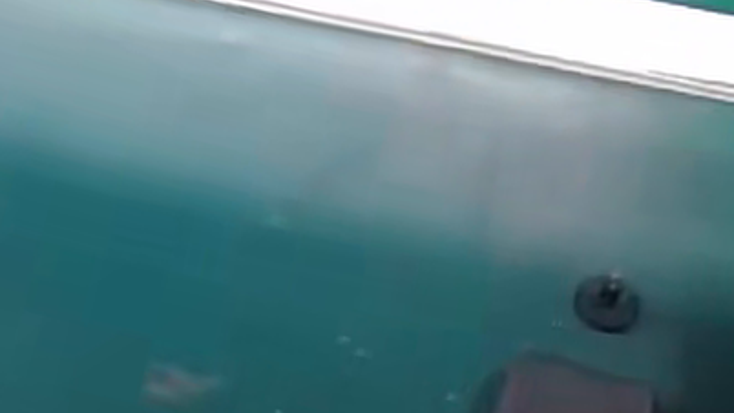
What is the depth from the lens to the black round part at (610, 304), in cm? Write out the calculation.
Edge pixels: (572, 304), (641, 304)
Actual span across the line of sight ~ 2.3 cm
Span in pixels = 641 - 572 = 69 px
Focal length ~ 1280 px
Distance from the camera = focal length * actual span / span in pixels = 1280 * 2.3 / 69 = 42.7 cm
